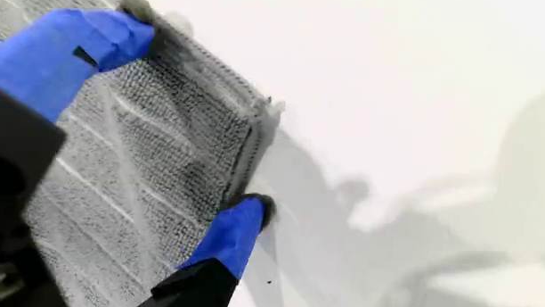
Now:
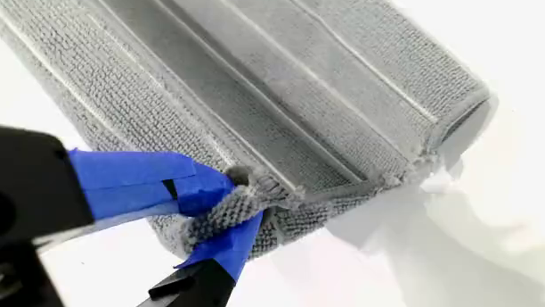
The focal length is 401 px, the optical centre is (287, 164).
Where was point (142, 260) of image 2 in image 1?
out of view
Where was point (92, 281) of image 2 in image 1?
out of view
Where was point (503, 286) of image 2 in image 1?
out of view
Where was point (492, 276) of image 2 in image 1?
out of view
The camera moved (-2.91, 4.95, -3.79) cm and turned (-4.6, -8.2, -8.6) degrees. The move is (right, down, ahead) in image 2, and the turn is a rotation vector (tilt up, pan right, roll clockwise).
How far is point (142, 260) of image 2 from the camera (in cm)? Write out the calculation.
Match in image 1: out of view, so can't triangulate
Estimated depth ~ 28.2 cm
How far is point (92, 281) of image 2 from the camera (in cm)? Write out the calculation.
Match in image 1: out of view, so can't triangulate
Estimated depth ~ 29.8 cm
